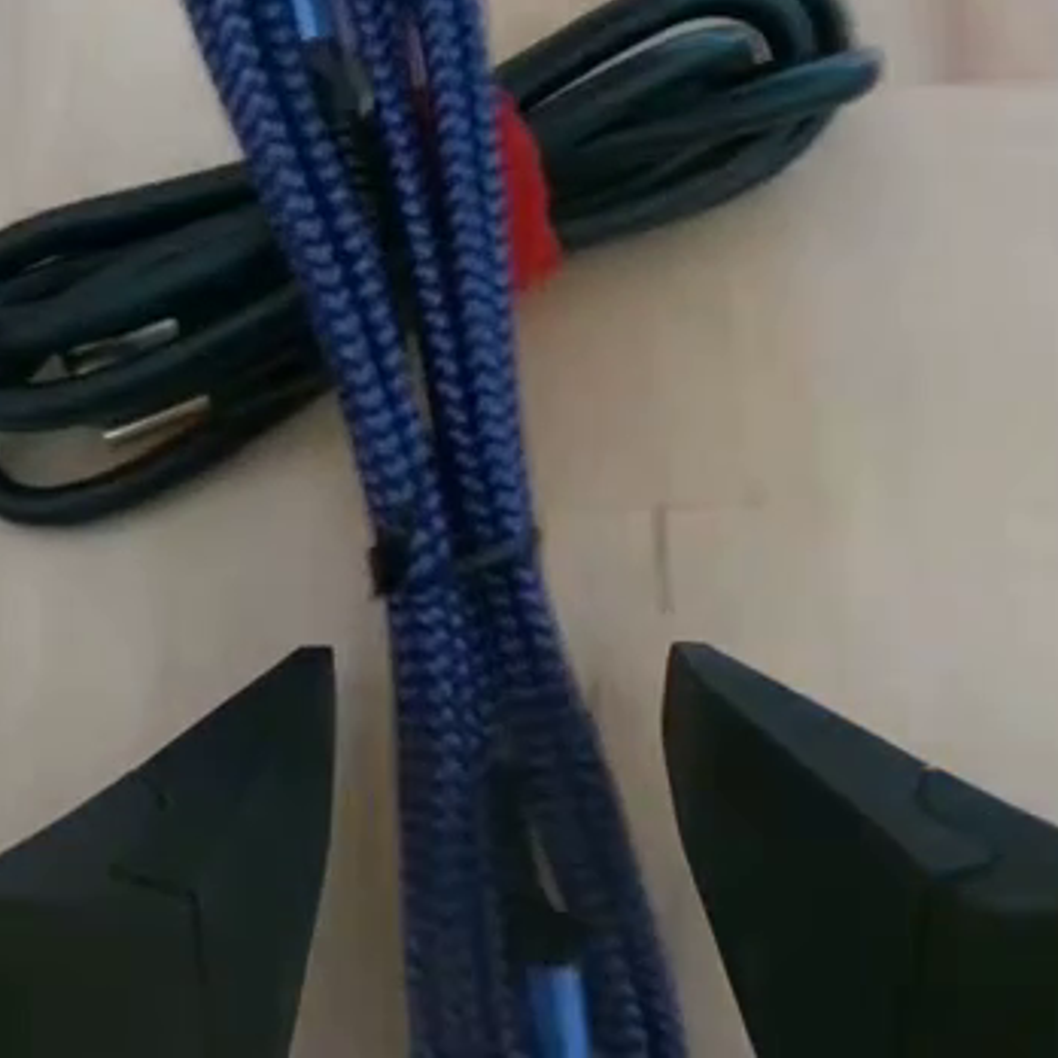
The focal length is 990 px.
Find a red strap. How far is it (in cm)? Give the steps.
Location: (527, 193)
Opposite edges: (524, 124), (538, 281)
Size in pixels = sqrt((538 - 524)^2 + (281 - 124)^2) = 158 px
Actual size ≈ 1.8 cm
Distance = focal length * actual size / size in pixels = 990 * 1.8 / 158 = 11.3 cm
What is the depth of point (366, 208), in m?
0.104
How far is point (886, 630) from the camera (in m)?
0.129
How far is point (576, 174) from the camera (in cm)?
12.5
